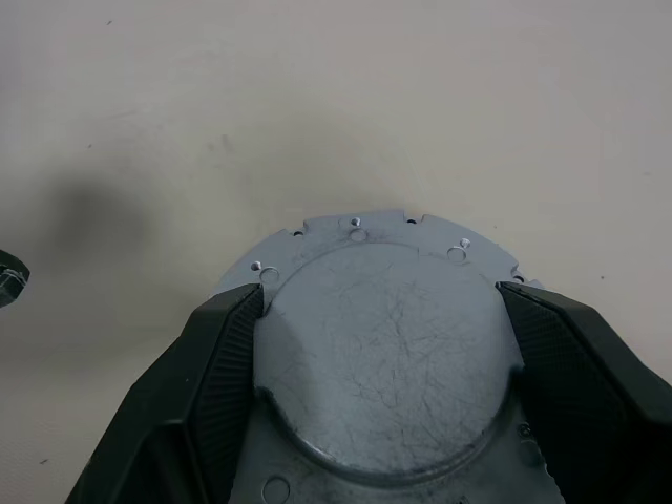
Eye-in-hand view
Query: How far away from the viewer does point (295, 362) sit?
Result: 8.3 cm
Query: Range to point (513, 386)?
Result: 8.3 cm
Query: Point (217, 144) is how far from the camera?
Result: 18.4 cm
